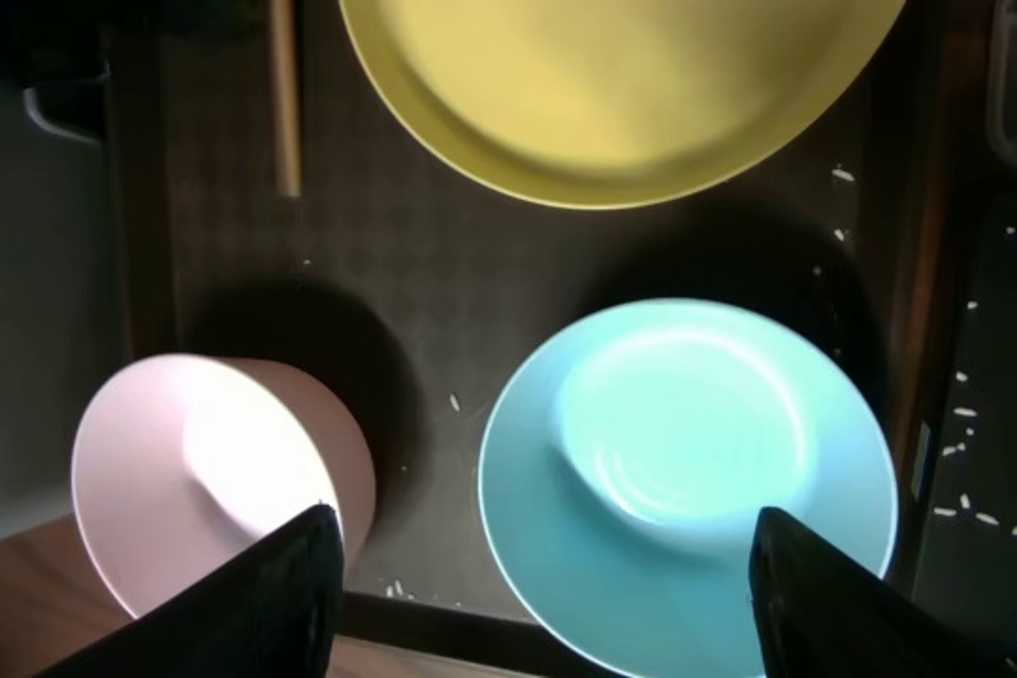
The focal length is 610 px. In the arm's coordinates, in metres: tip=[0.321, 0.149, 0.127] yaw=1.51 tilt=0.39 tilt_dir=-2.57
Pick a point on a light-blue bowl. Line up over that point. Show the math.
Light-blue bowl: pixel (680, 420)
Going straight down, the gripper lands at: (626, 391)
Error right in the image ≈ 0.020 m
Error up in the image ≈ -0.010 m
Image right, in the arm's axes = (cos(yaw), sin(yaw)) = (cos(1.51), sin(1.51)) = (0.061, 0.998)
Image up, in the arm's axes = (-sin(yaw), cos(yaw)) = (-0.998, 0.061)
Move = error right × image right + error up × image up = 0.020 × (0.061, 0.998) + (-0.010) × (-0.998, 0.061) = (0.011, 0.019) m
Goal = tip + move = (0.321, 0.149) + (0.011, 0.019) = (0.332, 0.168) m
Length of the move = √(0.011² + 0.019²) = 0.022 m
Lined up before the move (within 0.02 m)? 0.022 ≥ 0.02, so no
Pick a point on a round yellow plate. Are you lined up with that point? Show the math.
Round yellow plate: pixel (601, 104)
Going straight down, the gripper lands at: (626, 391)
Error right in the image ≈ -0.010 m
Error up in the image ≈ 0.101 m
Image right, in the arm's axes = (cos(yaw), sin(yaw)) = (cos(1.51), sin(1.51)) = (0.061, 0.998)
Image up, in the arm's axes = (-sin(yaw), cos(yaw)) = (-0.998, 0.061)
Move = error right × image right + error up × image up = -0.010 × (0.061, 0.998) + 0.101 × (-0.998, 0.061) = (-0.101, -0.004) m
Goal = tip + move = (0.321, 0.149) + (-0.101, -0.004) = (0.220, 0.145) m
Length of the move = √((-0.101)² + (-0.004)²) = 0.101 m
Lined up (within 0.02 m)? 0.101 ≥ 0.02, so no
